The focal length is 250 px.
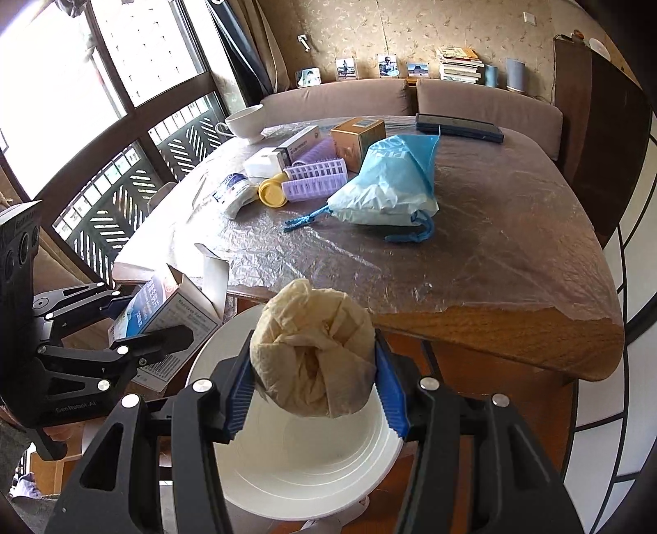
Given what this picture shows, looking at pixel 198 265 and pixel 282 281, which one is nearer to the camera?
pixel 282 281

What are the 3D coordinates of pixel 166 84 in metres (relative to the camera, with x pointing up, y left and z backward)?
(1.099, 0.861, -0.938)

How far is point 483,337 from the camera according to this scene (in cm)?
14.4

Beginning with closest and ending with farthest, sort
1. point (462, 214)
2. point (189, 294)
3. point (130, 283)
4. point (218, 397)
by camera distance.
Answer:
point (218, 397)
point (189, 294)
point (462, 214)
point (130, 283)

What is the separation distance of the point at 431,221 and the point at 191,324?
7.66 inches

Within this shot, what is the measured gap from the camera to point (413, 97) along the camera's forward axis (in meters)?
1.100

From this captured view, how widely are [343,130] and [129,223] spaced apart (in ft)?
4.258

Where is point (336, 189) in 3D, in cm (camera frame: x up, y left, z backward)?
(9.1, -2.1, -25.7)

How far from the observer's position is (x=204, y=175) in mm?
432

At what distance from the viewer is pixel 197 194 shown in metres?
0.382

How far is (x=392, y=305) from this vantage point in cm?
18.0

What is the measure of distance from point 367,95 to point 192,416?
1528mm

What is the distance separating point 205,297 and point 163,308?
0.121ft

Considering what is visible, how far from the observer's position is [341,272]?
210 mm

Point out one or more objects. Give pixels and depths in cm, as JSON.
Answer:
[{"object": "paper ball", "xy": [313, 349], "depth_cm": 9.5}, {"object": "table", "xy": [513, 328], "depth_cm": 14.0}]

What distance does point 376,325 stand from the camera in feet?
0.578

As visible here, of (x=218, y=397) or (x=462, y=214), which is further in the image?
(x=462, y=214)

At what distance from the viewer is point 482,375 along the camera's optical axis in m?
0.145
